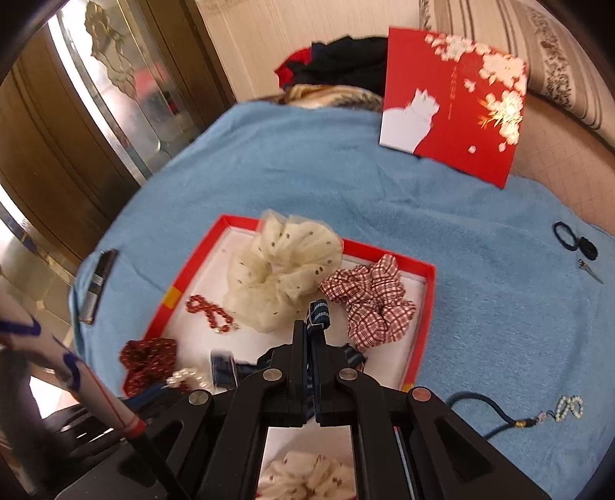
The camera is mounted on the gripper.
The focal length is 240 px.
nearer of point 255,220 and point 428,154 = Point 255,220.
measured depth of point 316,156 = 36.9 cm.
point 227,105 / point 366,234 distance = 99.4 cm.
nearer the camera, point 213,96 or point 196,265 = Point 196,265.
